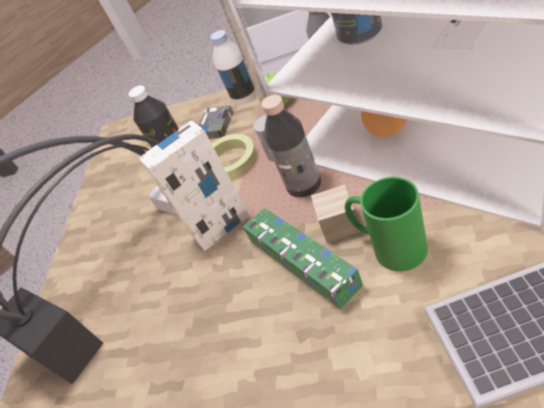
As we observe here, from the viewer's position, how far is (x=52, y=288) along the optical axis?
2.919 feet

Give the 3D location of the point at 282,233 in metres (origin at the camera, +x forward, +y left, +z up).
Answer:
(0.752, -0.015, -0.043)

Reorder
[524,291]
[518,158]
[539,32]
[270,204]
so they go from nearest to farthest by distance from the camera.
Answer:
1. [524,291]
2. [539,32]
3. [518,158]
4. [270,204]

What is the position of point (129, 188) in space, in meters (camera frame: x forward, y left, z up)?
(1.011, 0.279, 0.031)

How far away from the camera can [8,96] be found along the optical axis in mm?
2855

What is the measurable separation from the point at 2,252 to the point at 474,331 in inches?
71.32

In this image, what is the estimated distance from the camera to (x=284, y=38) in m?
1.988

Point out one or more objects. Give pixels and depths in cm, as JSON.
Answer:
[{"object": "bottle", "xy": [290, 149], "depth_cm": 77.0}]

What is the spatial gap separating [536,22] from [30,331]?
2.307 ft

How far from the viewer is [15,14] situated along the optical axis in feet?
9.050

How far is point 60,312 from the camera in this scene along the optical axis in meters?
0.706

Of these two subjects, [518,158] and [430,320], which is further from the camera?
[518,158]

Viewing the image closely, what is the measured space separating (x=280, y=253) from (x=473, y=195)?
286 mm

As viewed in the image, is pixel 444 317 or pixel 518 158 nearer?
pixel 444 317

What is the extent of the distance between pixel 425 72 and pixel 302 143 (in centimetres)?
20.0

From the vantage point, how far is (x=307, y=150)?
0.793 m

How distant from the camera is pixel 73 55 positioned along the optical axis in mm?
3059

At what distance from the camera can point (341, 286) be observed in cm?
66.2
